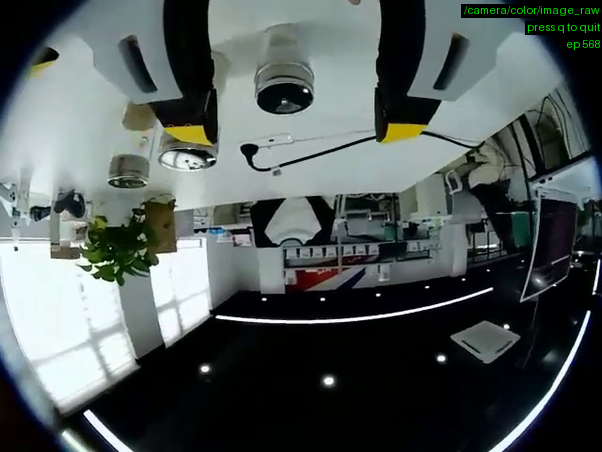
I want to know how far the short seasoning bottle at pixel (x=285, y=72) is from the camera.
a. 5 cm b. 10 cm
b
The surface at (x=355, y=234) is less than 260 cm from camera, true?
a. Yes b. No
b
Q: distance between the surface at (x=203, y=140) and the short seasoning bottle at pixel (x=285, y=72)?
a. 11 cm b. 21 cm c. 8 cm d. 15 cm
c
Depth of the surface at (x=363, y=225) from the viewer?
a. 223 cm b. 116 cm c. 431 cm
c
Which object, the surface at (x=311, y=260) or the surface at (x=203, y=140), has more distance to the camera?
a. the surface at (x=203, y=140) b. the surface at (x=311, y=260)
b
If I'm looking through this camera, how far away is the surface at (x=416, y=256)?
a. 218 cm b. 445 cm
b
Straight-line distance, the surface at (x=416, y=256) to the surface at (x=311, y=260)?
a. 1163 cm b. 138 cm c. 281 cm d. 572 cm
c
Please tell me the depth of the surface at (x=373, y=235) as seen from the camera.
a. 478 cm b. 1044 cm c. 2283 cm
a
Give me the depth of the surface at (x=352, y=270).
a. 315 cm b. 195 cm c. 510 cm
c
